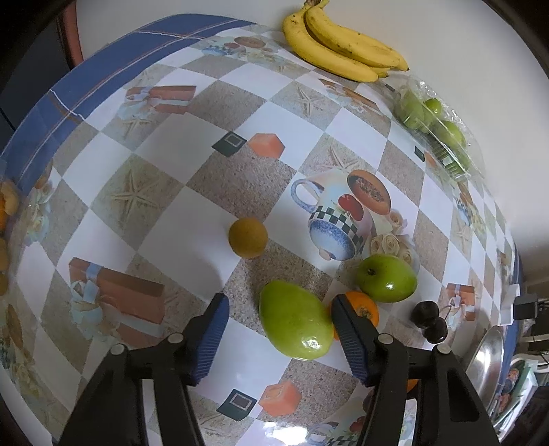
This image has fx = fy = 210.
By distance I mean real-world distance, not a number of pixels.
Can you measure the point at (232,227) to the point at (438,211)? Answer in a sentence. In the real scene, the point at (232,227) and the point at (438,211) are separated by 24.0 cm, point to point.
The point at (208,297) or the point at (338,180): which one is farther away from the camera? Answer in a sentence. Of the point at (208,297) and the point at (338,180), the more distant from the viewpoint is the point at (338,180).
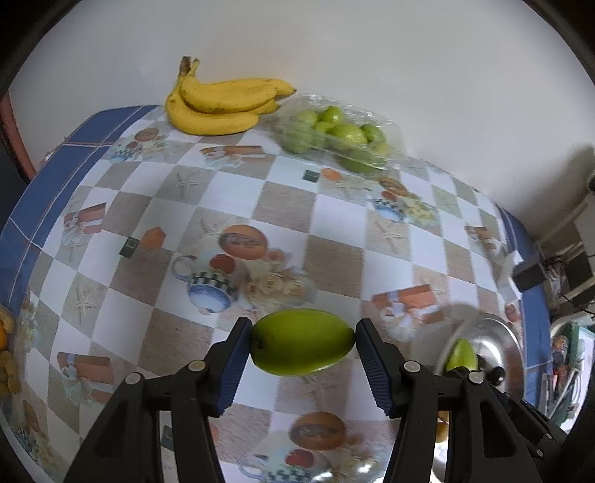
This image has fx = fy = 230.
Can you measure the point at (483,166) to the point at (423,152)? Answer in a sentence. In the real scene, the point at (483,166) and the point at (423,152) are separated by 15.1 cm, point to point.
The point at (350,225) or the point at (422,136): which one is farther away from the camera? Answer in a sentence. Of the point at (350,225) and the point at (422,136), the more distant from the viewpoint is the point at (422,136).
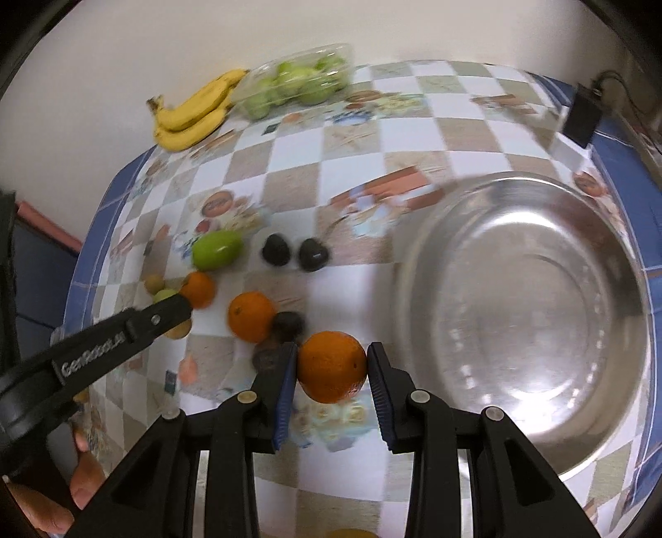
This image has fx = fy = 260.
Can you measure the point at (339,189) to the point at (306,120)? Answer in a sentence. In the real scene, the point at (339,189) and the point at (306,120) are separated by 14.2 cm, point to point.
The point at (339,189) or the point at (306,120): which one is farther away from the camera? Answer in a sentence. Of the point at (339,189) and the point at (306,120), the more distant from the viewpoint is the point at (306,120).
